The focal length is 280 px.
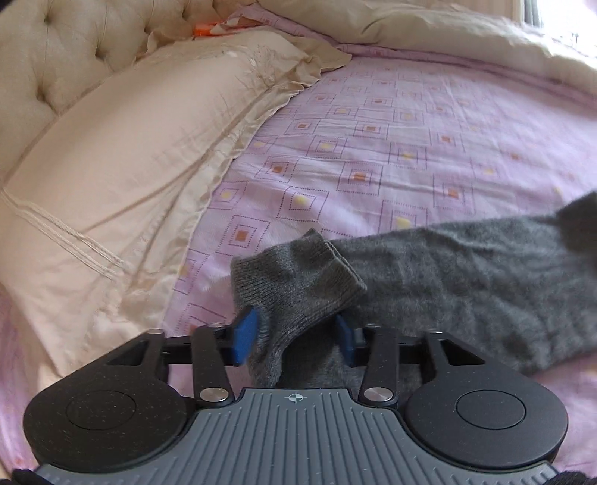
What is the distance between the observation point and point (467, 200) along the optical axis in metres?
0.200

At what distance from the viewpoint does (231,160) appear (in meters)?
0.300

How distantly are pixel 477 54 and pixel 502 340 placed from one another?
22.93 inches

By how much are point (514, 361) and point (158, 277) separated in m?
0.275

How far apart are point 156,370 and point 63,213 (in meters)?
0.206

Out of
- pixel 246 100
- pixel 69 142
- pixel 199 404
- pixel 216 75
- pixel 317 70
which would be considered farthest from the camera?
pixel 317 70

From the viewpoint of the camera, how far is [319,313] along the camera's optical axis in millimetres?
138

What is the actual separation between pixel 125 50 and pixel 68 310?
610mm

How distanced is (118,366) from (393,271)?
0.524ft

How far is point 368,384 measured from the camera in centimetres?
6.6

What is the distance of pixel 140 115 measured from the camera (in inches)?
9.55

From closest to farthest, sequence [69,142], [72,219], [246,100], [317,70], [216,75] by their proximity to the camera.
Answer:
[72,219], [69,142], [216,75], [246,100], [317,70]

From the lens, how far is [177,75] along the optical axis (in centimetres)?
28.4

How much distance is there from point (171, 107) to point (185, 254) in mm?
175

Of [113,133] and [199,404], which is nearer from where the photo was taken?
[199,404]

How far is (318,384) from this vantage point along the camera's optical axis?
13.0cm

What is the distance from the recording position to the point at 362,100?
33.6cm

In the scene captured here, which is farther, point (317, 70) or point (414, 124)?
point (317, 70)

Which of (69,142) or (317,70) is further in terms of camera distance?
(317,70)

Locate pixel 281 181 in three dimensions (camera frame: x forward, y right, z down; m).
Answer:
(0.259, -0.013, -0.064)

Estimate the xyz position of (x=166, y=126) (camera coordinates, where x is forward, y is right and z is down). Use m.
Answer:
(0.258, -0.140, -0.133)

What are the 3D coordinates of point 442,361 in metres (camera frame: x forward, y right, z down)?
(0.071, 0.045, 0.034)

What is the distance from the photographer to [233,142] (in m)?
0.318
